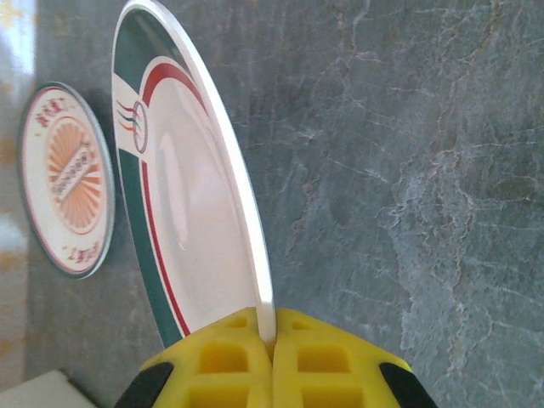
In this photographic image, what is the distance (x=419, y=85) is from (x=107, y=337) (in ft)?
1.144

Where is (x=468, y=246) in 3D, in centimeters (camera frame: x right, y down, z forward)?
(8.2, 1.9, 13.9)

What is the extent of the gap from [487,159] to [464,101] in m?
0.025

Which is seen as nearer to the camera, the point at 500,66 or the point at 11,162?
the point at 500,66

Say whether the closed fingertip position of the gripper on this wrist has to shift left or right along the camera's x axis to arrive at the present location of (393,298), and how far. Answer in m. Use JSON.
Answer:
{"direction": "right", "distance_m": 0.057}

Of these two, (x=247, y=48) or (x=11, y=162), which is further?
(x=11, y=162)

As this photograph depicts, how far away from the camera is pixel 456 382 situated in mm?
149

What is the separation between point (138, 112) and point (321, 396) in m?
0.151

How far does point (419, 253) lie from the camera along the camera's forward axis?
15.1 cm

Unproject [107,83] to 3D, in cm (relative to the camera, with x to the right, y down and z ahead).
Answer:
(-13.9, -9.7, 27.3)

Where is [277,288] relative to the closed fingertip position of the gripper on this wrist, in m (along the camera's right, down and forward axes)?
(0.001, 0.017, 0.106)

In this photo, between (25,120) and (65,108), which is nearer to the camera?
(65,108)

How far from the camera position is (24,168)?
0.350 metres

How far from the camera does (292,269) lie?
0.628 feet

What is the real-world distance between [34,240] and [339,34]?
431 millimetres

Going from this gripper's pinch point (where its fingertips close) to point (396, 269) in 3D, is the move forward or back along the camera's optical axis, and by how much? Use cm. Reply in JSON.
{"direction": "forward", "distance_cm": 6.4}

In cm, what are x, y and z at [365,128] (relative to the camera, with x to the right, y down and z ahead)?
(4.3, -3.4, 15.8)

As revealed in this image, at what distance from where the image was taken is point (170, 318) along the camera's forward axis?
19.2cm

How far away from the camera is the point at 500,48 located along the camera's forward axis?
0.409 feet

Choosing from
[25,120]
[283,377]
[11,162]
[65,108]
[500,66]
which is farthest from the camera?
[11,162]

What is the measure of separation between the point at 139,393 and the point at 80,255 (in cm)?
30.9

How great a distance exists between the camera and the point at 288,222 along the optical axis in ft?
0.619

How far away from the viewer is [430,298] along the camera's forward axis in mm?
150

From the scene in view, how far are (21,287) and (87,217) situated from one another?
23.1 cm

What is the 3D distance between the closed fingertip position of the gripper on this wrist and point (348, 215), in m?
0.088

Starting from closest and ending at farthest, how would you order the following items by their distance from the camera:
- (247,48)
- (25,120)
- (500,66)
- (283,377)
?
(283,377) < (500,66) < (247,48) < (25,120)

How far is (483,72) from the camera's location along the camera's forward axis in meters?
0.129
